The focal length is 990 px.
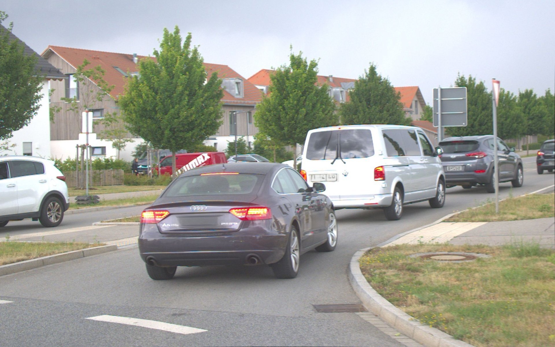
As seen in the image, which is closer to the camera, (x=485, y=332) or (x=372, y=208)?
(x=485, y=332)

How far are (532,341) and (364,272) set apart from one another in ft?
14.4

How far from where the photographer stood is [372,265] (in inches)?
482

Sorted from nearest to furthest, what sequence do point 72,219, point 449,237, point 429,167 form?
point 449,237 → point 429,167 → point 72,219

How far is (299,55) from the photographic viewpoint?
173 feet

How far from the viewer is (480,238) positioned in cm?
1534

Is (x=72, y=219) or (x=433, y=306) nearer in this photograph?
(x=433, y=306)

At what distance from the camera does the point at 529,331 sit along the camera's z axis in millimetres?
7665

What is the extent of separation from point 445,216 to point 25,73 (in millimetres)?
15559

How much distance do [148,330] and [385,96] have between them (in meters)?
54.7

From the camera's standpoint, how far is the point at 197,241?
10951mm

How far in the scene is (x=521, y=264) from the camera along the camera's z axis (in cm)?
1183

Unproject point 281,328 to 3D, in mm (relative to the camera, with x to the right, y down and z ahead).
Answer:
(50, 1383, 8692)

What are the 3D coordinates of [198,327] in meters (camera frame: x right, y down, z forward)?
(-0.69, 1.40, 8.86)

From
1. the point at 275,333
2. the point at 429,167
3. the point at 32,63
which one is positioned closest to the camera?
the point at 275,333

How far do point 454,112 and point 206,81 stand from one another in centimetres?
3548

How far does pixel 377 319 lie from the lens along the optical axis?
9.12m

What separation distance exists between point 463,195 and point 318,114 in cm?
2377

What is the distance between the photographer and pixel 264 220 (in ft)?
36.1

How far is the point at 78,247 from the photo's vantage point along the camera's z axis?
15.7m

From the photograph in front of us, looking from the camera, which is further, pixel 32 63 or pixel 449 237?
pixel 32 63

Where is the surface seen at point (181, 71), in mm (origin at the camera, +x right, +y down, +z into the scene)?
(-3876, -4033, 40969)

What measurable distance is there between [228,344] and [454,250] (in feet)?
20.7
